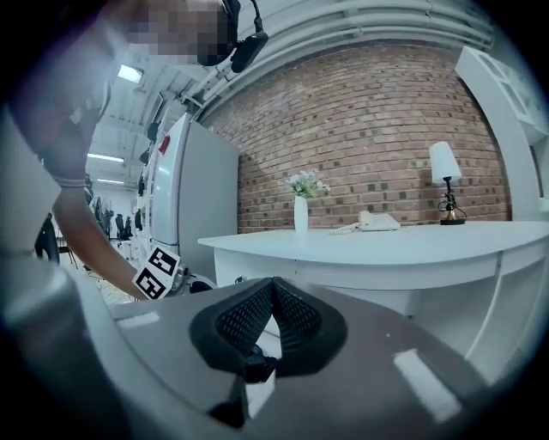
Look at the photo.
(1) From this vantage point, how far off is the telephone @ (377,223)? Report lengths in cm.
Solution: The depth is 47.3 centimeters.
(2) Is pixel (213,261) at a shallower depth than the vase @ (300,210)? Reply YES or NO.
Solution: NO.
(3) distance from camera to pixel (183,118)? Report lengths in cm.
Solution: About 62.1 centimeters.
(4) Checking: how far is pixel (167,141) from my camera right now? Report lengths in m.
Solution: Maybe 0.684 meters.
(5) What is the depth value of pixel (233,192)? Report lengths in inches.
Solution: Maybe 41.1 inches.
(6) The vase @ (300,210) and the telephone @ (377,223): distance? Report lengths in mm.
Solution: Somewhere around 365 millimeters.
